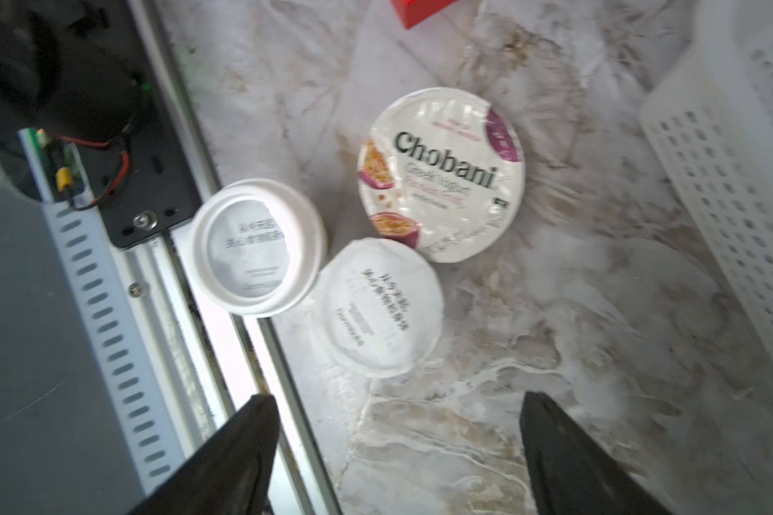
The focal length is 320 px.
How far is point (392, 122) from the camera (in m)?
0.189
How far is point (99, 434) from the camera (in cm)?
24.7
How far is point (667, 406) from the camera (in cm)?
23.7
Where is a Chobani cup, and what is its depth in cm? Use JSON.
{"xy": [442, 175], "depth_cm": 19.2}
